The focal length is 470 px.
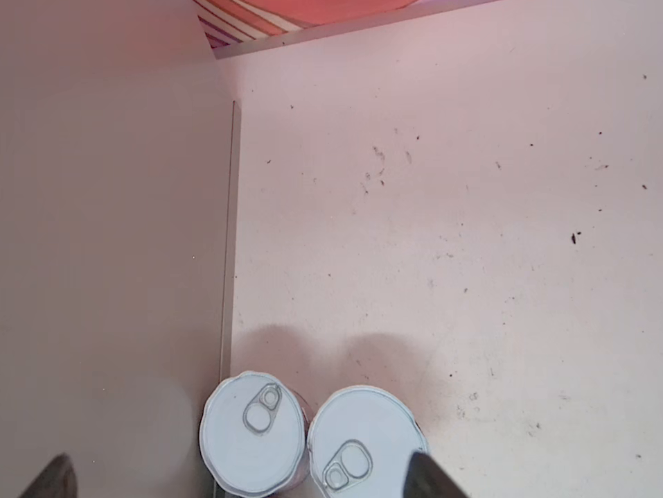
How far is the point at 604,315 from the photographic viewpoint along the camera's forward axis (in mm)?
395

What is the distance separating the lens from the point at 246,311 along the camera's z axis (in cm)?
42.0

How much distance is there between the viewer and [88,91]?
0.683 ft

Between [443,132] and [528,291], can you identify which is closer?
[528,291]

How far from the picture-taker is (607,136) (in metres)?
0.45

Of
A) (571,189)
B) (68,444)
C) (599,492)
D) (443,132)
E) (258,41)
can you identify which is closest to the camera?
(68,444)

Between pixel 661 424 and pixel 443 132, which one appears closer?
pixel 661 424

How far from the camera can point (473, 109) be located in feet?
1.55

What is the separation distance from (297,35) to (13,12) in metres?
0.42

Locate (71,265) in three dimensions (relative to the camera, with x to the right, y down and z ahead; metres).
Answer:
(-0.116, 0.007, 0.189)

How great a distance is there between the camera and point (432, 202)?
441 mm

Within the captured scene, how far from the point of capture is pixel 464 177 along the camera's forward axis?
44.7 cm

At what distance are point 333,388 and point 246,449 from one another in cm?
9.3

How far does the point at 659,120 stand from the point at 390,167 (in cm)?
21.4

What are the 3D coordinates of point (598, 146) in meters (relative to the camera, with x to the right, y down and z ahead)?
(0.216, -0.083, 0.445)

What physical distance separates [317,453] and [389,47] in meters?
0.39

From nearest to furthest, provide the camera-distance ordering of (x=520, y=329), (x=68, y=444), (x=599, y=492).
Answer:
(x=68, y=444) → (x=599, y=492) → (x=520, y=329)

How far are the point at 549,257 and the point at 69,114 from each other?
1.202 feet

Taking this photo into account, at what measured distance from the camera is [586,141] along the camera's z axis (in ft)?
1.47

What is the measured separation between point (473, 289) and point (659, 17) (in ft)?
0.98

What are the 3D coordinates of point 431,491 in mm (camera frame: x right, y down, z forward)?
(16, 39, 90)

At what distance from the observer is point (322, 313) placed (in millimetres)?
413

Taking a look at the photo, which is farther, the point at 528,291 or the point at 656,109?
the point at 656,109
